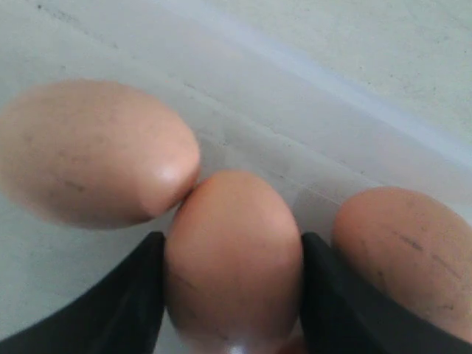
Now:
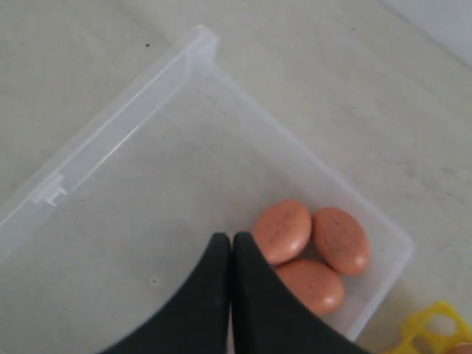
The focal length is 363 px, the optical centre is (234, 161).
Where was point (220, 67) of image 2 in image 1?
out of view
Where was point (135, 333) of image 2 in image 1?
on the gripper
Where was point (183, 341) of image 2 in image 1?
on the gripper
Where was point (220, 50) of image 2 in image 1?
out of view
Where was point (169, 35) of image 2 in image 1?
out of view
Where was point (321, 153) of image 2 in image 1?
[316, 52]
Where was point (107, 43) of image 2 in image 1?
out of view
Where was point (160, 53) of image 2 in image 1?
out of view
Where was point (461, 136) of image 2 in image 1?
out of view
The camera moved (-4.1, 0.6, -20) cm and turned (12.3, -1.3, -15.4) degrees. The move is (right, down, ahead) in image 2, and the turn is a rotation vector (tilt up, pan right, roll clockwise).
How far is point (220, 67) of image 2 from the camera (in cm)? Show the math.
Match in image 1: out of view, so can't triangulate
Depth by eye ≈ 36.1 cm
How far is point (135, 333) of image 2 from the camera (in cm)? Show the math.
Match in image 1: it moves with the camera, so can't triangulate
Depth by eye ≈ 6.6 cm
